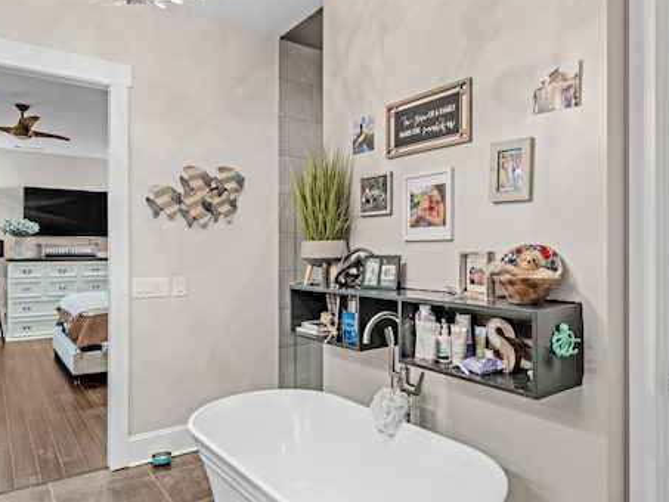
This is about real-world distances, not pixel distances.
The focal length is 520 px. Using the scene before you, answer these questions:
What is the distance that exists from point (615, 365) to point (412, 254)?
999 mm

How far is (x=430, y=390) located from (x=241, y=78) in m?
2.44

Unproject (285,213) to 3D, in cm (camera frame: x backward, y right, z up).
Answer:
(-376, -35, 27)

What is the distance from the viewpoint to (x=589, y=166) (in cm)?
169

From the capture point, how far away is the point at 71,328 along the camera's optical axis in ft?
16.2

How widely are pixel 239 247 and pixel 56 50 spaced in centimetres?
154

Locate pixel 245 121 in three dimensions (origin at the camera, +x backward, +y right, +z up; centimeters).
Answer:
(-357, -60, 89)

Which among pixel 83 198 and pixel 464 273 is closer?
pixel 464 273

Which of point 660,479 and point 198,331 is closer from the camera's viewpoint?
point 660,479

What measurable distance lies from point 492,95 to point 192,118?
6.71 ft

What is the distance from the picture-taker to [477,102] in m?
2.08

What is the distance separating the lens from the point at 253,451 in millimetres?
2430

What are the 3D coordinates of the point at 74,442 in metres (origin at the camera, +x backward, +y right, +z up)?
(-3.52, -1.71, -1.26)

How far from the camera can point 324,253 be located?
2.70 meters

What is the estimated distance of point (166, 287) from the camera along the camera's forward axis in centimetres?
327

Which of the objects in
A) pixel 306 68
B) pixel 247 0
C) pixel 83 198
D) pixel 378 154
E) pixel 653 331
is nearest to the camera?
pixel 653 331

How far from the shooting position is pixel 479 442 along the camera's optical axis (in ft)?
6.82

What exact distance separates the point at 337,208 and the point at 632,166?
149 centimetres

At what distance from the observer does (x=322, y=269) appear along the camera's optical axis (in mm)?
2800

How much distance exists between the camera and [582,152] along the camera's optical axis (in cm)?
171

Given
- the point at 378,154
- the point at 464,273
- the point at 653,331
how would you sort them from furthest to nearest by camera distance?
the point at 378,154, the point at 464,273, the point at 653,331

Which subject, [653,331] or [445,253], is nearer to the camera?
[653,331]

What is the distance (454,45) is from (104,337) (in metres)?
4.16
